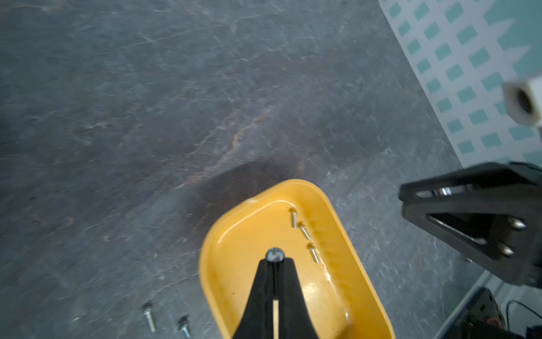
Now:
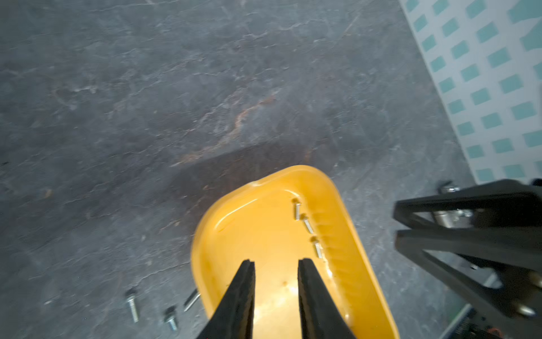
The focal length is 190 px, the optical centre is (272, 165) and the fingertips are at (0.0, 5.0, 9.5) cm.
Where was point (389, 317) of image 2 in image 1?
[383, 313]
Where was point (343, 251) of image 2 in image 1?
[338, 253]
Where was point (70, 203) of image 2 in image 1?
[90, 229]
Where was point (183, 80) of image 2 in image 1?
[183, 107]
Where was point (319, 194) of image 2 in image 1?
[312, 203]
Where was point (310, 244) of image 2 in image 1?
[307, 250]
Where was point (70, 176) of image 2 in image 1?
[89, 205]
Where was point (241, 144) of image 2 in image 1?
[239, 161]
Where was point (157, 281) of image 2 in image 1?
[170, 294]
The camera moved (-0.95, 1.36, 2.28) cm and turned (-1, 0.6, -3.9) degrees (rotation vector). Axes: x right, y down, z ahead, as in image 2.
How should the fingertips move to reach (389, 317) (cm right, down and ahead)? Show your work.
Same point in image 1: (383, 313)
Lens distortion: small
Without the rotation = (383, 313) rotated by (1, -0.6, 3.9) degrees = (369, 314)
Shift in x = 369 - 389 = -20 px
Pixels from centre = 369 - 272 = 97 px
Depth = (focal length * move right - pixels from centre * move ahead) / shift = (190 * (-0.95) - 97 * 2.28) / (-20) = (-180.5 - 221.16) / (-20) = -401.66 / (-20) = 20.1 cm
Right of the camera ~ 12.5 cm
Down from the camera ~ 15.1 cm
Offset = (right, down, depth) - fingertips = (12.5, 15.1, 20.1) - (0.0, 5.0, 9.5) = (12.5, 10.1, 10.6) cm
Between the fingers? no
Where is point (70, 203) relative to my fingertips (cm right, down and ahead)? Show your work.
Same point in image 1: (90, 229)
Lens distortion: small
Without the rotation = (90, 229) rotated by (1, -0.6, 3.9) degrees = (83, 213)
Shift in x = 83 - 70 = 13 px
Pixels from centre = 83 - 272 = -189 px
Depth = (focal length * move right - pixels from centre * move ahead) / shift = (190 * (-0.95) - (-189) * 2.28) / 13 = (-180.5 - (-430.92)) / 13 = 250.42 / 13 = 19.3 cm
Right of the camera ~ -20.6 cm
Down from the camera ~ 3.7 cm
Offset = (right, down, depth) - fingertips = (-20.6, 3.7, 19.3) - (0.0, 5.0, 9.5) = (-20.6, -1.3, 9.8) cm
Between the fingers? no
